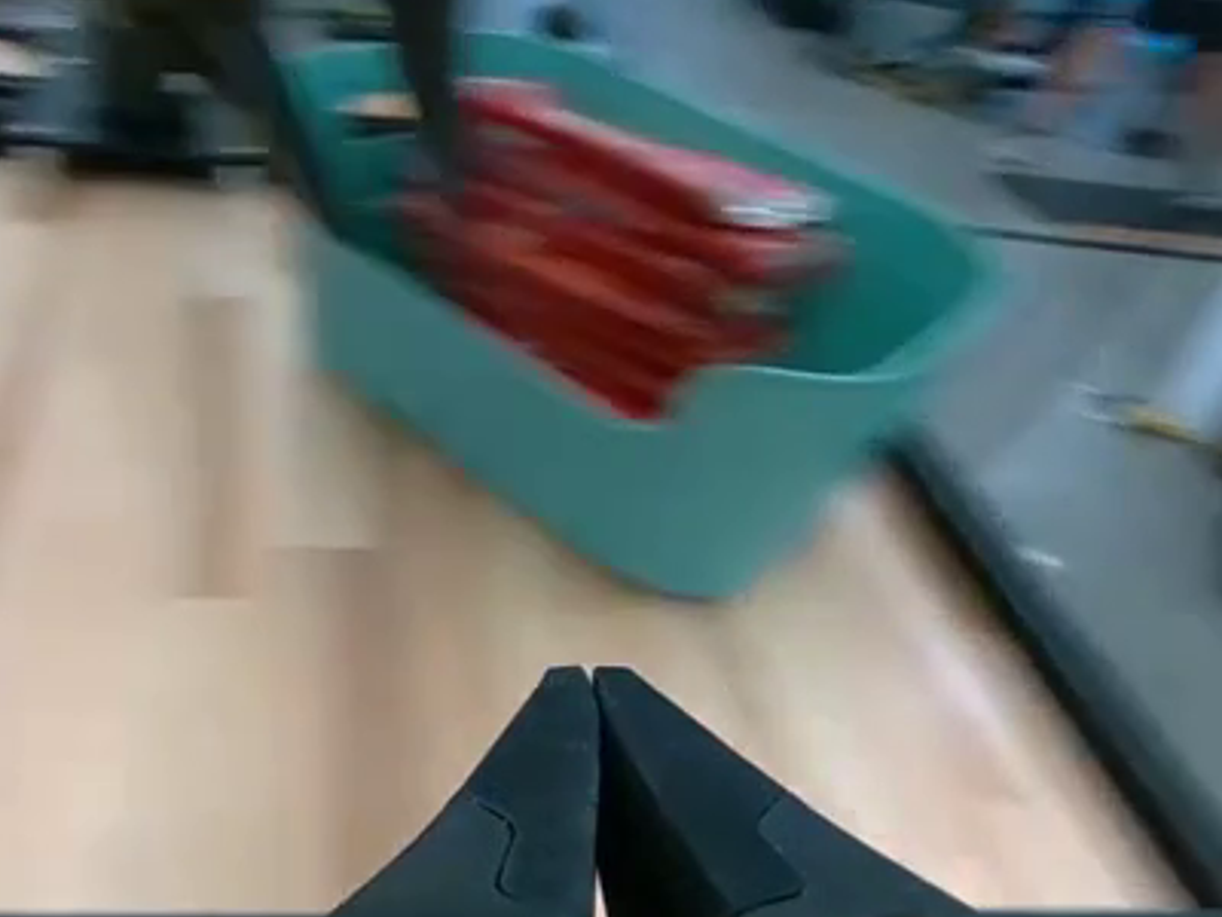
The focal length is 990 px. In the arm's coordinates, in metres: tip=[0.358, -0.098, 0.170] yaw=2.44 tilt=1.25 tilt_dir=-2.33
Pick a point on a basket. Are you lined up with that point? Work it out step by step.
Basket: pixel (679, 496)
Going straight down, the gripper lands: below the picture
Gap right in the picture ~ 0.071 m
Gap up in the picture ~ 0.200 m
Picture right, in the arm's axes = (cos(yaw), sin(yaw)) = (cos(2.44), sin(2.44)) = (-0.764, 0.645)
Picture up, in the arm's axes = (-sin(yaw), cos(yaw)) = (-0.645, -0.764)
Move = gap right * picture right + gap up * picture up = 0.071 * (-0.764, 0.645) + 0.200 * (-0.645, -0.764) = (-0.183, -0.107) m
New position = tip + move = (0.358, -0.098) + (-0.183, -0.107) = (0.175, -0.205) m
Distance to move = sqrt((-0.183)**2 + (-0.107)**2) = 0.212 m
Lined up (within 0.02 m)? 0.212 >= 0.02, so no
